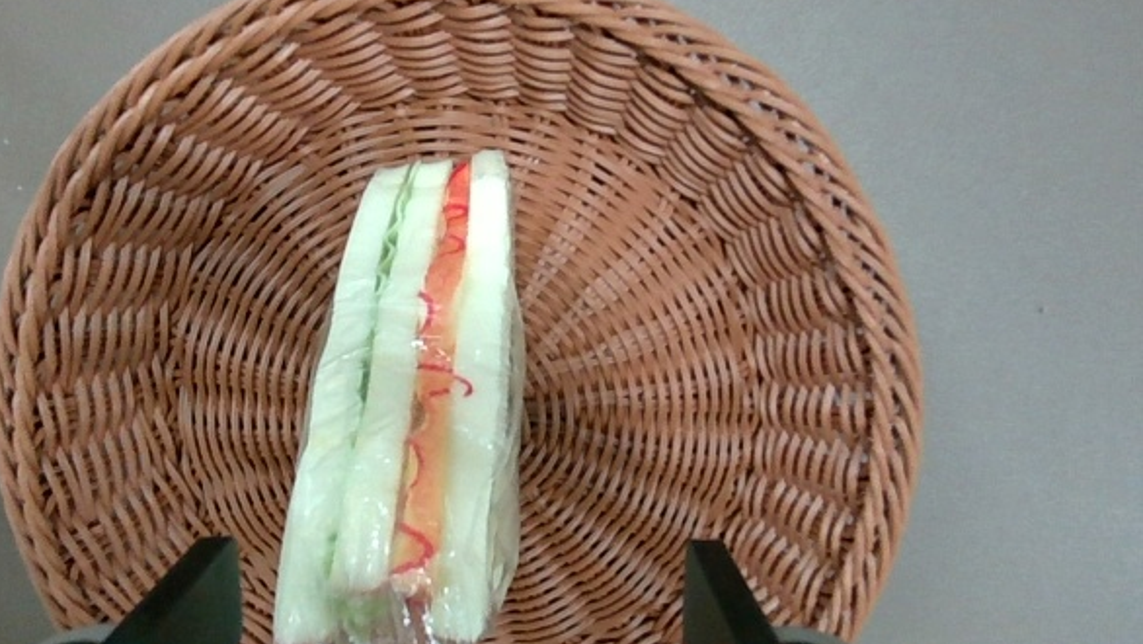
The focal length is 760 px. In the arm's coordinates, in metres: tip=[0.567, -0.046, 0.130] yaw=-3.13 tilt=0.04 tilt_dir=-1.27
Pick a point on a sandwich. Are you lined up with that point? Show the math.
Sandwich: at (414, 438)
Spot straight below the gripper: (471, 530)
Offset right in the image: about -0.015 m
Offset up in the image: about 0.019 m
Image right, in the arm's axes = (cos(yaw), sin(yaw)) = (cos(-3.13), sin(-3.13)) = (-1.000, -0.012)
Image up, in the arm's axes = (-sin(yaw), cos(yaw)) = (0.012, -1.000)
Move = offset right * image right + offset up * image up = -0.015 * (-1.000, -0.012) + 0.019 * (0.012, -1.000) = (0.015, -0.019) m
Goal = tip + move = (0.567, -0.046) + (0.015, -0.019) = (0.582, -0.065) m
Length of the move = sqrt(0.015^2 + (-0.019)^2) = 0.024 m
Lined up (within 0.02 m)? 0.024 >= 0.02, so no
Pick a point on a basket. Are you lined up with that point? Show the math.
Basket: at (714, 280)
Spot straight below the gripper: (471, 530)
Offset right in the image: about 0.080 m
Offset up in the image: about 0.048 m
Image right, in the arm's axes = (cos(yaw), sin(yaw)) = (cos(-3.13), sin(-3.13)) = (-1.000, -0.012)
Image up, in the arm's axes = (-sin(yaw), cos(yaw)) = (0.012, -1.000)
Move = offset right * image right + offset up * image up = 0.080 * (-1.000, -0.012) + 0.048 * (0.012, -1.000) = (-0.079, -0.049) m
Goal = tip + move = (0.567, -0.046) + (-0.079, -0.049) = (0.488, -0.095) m
Length of the move = sqrt((-0.079)^2 + (-0.049)^2) = 0.093 m
Lined up (within 0.02 m)? 0.093 >= 0.02, so no
